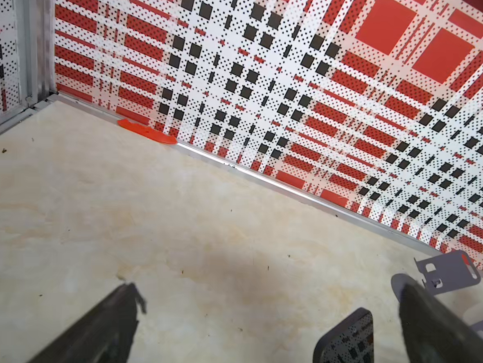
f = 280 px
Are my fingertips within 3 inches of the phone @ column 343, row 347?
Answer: No.
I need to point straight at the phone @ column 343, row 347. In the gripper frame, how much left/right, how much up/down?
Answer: 2.2 inches to the right, then 5.2 inches down.
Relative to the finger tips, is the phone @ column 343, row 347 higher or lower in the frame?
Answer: Lower.
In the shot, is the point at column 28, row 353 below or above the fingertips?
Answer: Below.
